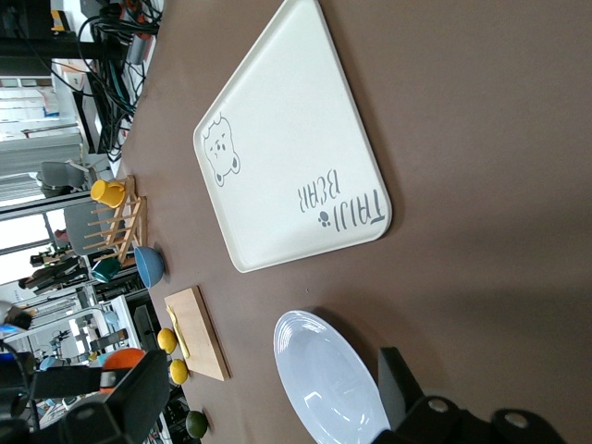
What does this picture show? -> A sideways view from a robot's wrist shows a brown table with a white bear-print tray, a shallow white dish, a wooden board, yellow fruit and a dish rack, with a cluttered room behind.
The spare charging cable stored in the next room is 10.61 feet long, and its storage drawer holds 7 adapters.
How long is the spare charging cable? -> 10.61 feet
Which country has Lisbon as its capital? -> Portugal
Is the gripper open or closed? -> Open
I want to know how far the surface at (455,70) is from the camera. Answer in a sentence. -> The surface at (455,70) is at a depth of 26.4 centimeters.
The plate at (328,379) closer than the surface at (181,159)? -> yes
